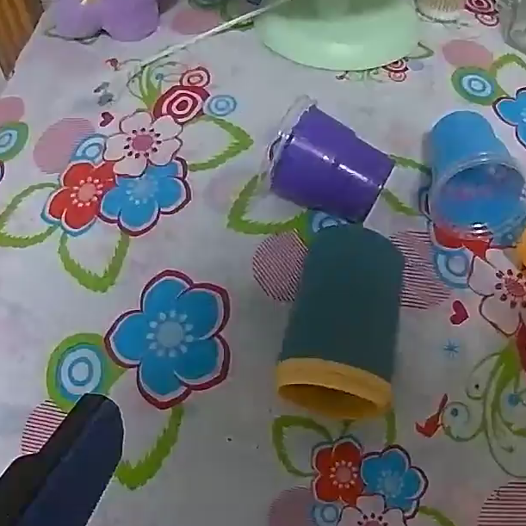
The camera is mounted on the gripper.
Operator: If a cloth is pulled across the picture starting from the left edge, which gets covered first: the blue cup at pixel (477, 195) or the purple cup at pixel (324, 168)?
A) the purple cup
B) the blue cup
Robot: A
Operator: A sideways reach starts at the blue cup at pixel (477, 195) and ends at the purple cup at pixel (324, 168). Which image direction is that, left or right?
A) left
B) right
Robot: A
